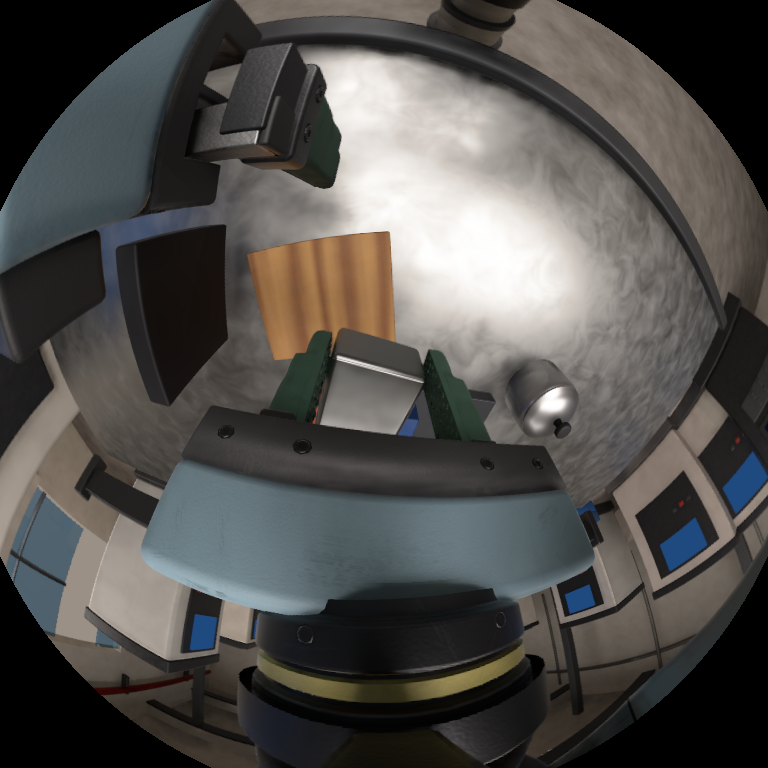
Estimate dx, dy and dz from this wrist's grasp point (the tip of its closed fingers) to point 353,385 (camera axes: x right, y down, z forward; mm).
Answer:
(-13, 19, -15)

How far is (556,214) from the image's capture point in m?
0.238

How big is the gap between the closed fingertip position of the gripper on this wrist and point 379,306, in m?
0.179

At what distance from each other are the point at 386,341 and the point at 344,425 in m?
0.059

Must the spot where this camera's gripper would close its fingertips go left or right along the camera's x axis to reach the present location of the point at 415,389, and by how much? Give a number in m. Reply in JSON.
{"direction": "right", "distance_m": 0.021}

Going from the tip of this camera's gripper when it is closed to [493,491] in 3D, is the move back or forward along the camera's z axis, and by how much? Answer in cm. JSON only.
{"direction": "back", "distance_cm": 9.4}

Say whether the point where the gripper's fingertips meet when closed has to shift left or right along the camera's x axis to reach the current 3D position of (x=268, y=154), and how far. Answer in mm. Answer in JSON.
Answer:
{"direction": "left", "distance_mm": 18}

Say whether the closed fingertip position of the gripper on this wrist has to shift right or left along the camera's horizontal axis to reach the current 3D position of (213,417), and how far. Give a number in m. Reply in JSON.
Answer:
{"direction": "left", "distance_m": 0.042}

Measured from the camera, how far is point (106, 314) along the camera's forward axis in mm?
274

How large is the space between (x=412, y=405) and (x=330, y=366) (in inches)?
2.07

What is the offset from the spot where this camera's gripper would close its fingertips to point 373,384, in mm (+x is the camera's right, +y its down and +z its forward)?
(-2, 18, -14)

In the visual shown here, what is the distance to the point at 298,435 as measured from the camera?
0.061 metres

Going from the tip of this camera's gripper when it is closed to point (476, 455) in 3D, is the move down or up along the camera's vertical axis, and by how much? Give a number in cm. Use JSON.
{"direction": "down", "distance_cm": 3.8}

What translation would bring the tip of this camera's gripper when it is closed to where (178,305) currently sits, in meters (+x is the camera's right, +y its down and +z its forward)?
(-0.169, -0.048, 0.005)

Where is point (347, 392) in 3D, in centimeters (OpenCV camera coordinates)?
(-2.0, 0.5, 14.0)

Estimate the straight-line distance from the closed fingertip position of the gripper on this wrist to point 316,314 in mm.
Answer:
196

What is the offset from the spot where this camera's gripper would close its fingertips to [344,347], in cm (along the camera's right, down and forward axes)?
(-1.8, -0.2, -1.8)

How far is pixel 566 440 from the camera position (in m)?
0.528

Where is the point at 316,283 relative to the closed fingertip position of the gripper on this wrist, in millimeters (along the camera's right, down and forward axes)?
(-80, -106, 137)
